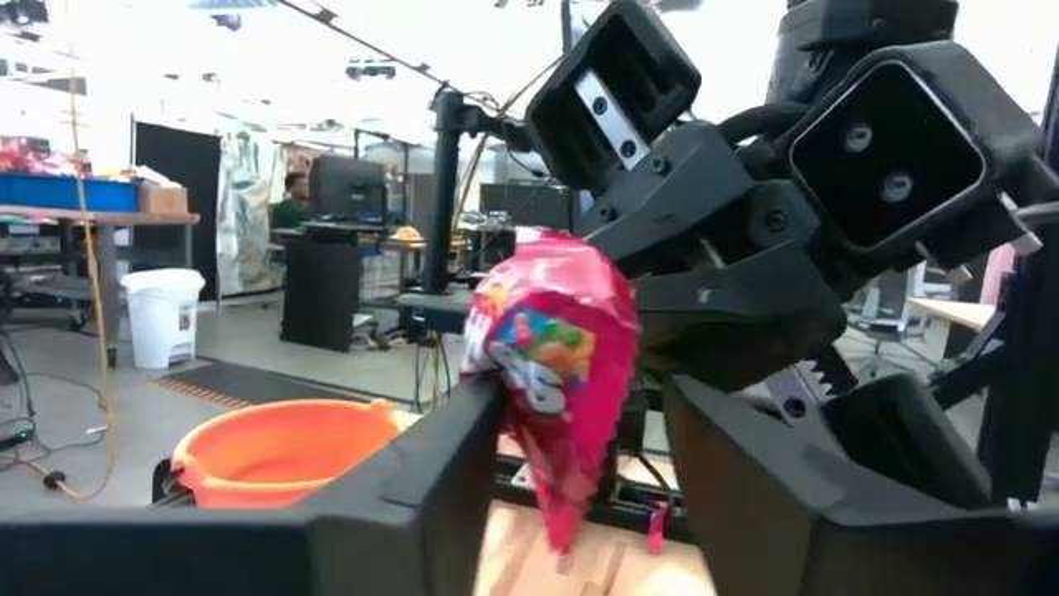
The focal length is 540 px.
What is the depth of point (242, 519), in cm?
3.5
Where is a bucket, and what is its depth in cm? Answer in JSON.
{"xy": [162, 290], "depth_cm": 344.7}
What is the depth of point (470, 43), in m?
4.448
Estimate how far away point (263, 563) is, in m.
0.036
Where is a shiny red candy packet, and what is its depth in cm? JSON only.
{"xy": [553, 325], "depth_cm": 9.9}
